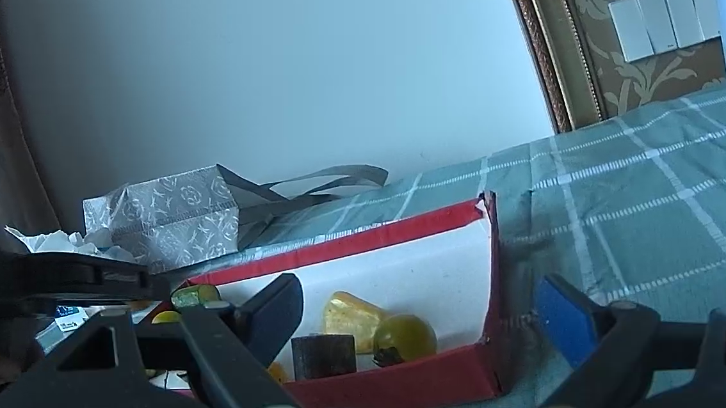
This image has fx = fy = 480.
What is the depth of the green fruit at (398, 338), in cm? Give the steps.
True size ≈ 3.2 cm
Opposite edges: (373, 344), (433, 331)
Size in the image = √((433 − 373)² + (344 − 331)²) = 61 px
Depth = focal length × true size / size in the image = 480 × 3.2 / 61 = 25.2 cm
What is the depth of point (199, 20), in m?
0.83
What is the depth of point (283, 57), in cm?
82.2
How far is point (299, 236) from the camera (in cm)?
56.9
